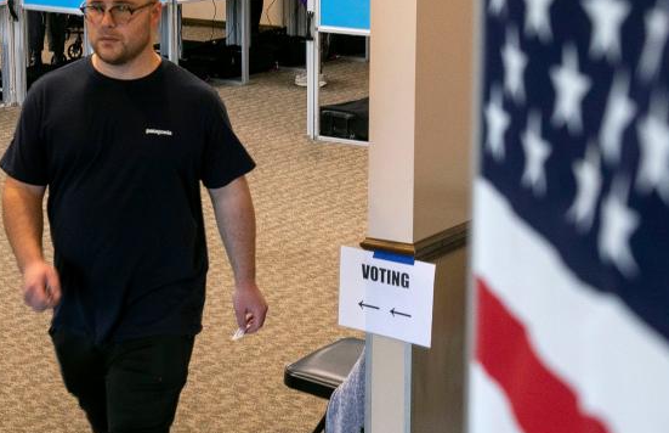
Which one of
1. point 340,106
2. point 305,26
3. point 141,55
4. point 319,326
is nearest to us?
point 141,55

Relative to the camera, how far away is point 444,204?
323cm

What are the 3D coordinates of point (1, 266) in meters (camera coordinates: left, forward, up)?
(1.48, 6.07, -0.22)

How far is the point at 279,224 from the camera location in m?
6.77

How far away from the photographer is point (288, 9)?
1320 cm

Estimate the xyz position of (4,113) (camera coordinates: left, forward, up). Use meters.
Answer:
(2.40, 9.86, 0.75)

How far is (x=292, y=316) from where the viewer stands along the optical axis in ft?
17.8

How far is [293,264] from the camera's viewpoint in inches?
240

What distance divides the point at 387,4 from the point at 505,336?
6.80 feet

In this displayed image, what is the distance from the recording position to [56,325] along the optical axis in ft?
10.2

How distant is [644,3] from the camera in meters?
0.75

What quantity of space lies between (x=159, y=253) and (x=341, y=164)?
519 centimetres

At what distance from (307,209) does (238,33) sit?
16.6ft

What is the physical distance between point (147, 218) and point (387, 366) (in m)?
0.73

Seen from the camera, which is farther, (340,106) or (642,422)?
(340,106)

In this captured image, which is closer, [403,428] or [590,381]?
[590,381]

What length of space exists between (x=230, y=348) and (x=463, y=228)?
199cm

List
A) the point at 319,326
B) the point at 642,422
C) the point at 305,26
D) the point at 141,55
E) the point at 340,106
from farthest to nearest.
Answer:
the point at 305,26 > the point at 340,106 > the point at 319,326 > the point at 141,55 > the point at 642,422

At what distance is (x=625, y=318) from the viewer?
2.65 feet

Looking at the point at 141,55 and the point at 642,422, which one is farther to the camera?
the point at 141,55

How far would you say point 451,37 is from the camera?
10.2 ft

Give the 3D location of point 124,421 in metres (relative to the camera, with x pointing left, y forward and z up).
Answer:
(0.46, 3.01, -0.45)

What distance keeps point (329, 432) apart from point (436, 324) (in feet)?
1.90
